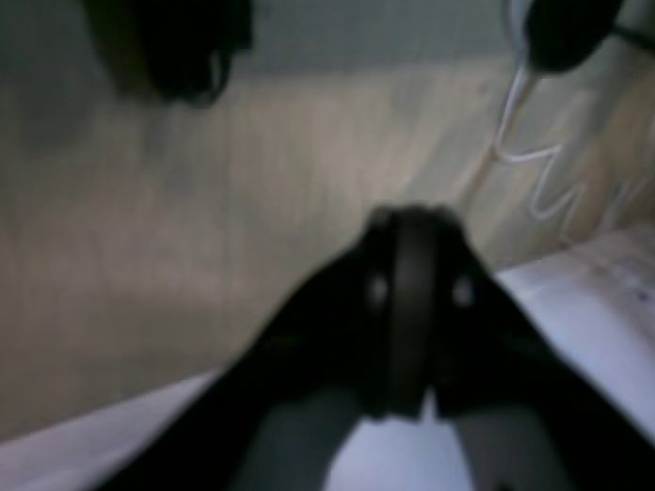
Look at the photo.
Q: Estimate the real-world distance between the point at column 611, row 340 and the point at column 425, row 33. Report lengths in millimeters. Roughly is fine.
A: about 1110 mm
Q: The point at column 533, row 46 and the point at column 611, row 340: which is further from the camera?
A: the point at column 611, row 340
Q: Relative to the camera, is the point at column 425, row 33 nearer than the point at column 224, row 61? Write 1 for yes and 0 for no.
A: 0
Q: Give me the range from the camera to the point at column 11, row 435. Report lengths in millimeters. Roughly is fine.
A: about 1038 mm
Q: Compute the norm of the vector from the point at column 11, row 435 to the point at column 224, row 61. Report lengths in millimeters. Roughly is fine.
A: about 838 mm
